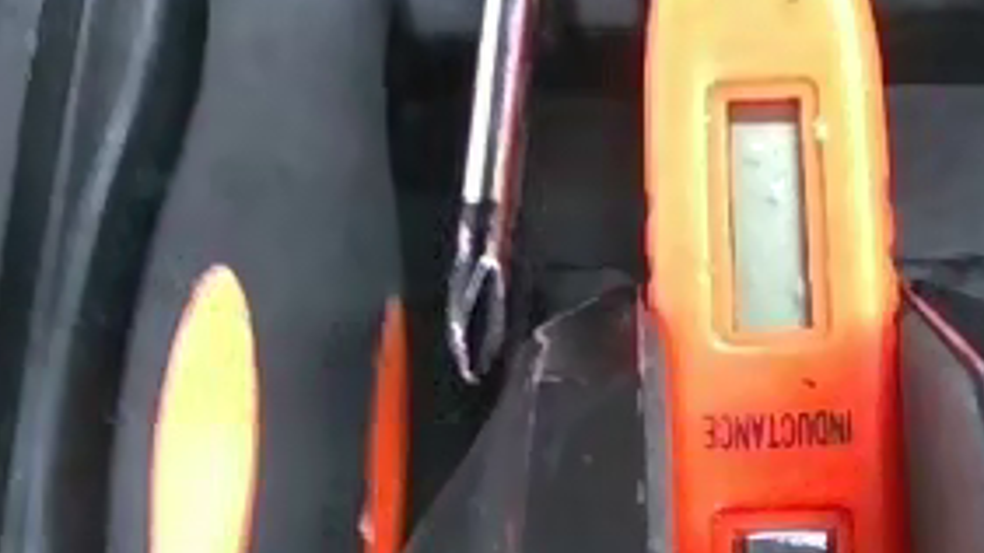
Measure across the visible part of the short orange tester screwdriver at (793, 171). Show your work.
Real size ~ 1.6 cm
Opposite edges: (650, 179), (888, 167)
Apparent size = sqrt((888 - 650)**2 + (179 - 167)**2) = 238 px
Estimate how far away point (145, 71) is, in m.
0.12
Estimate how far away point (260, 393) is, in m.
0.11
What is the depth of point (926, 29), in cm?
11.1
